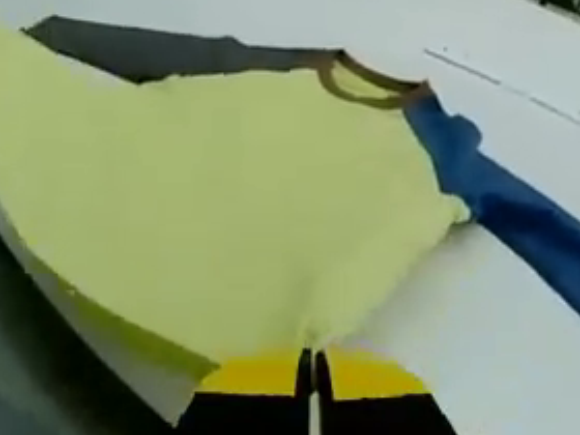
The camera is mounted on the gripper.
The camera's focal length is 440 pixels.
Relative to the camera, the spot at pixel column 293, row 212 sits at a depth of 33.9 cm.
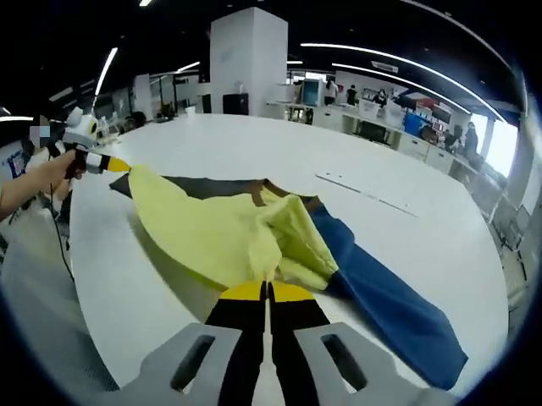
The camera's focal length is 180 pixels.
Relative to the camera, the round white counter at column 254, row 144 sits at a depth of 64.3 cm.
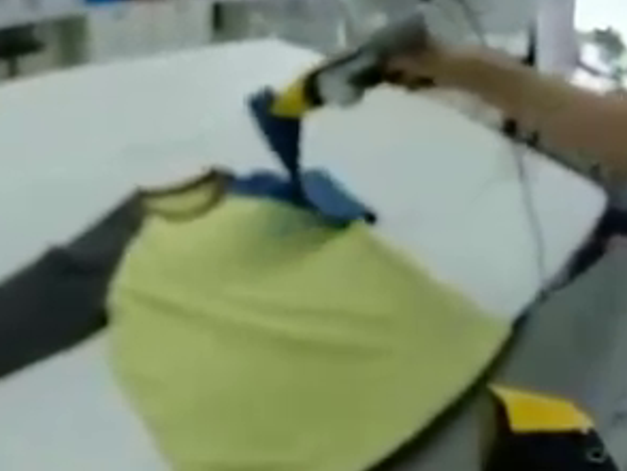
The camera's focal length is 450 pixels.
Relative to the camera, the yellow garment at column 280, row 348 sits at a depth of 41.9 cm.
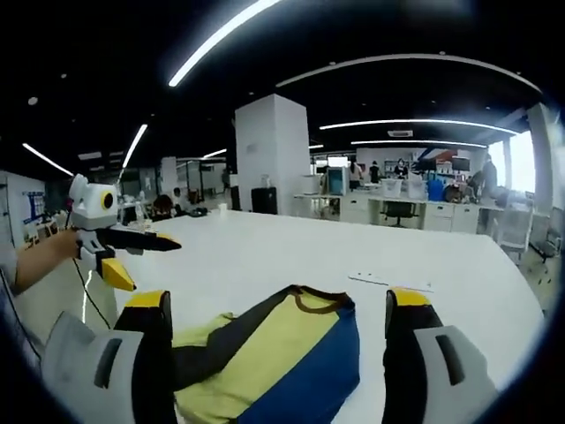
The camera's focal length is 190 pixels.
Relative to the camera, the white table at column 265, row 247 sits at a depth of 81.4 cm.
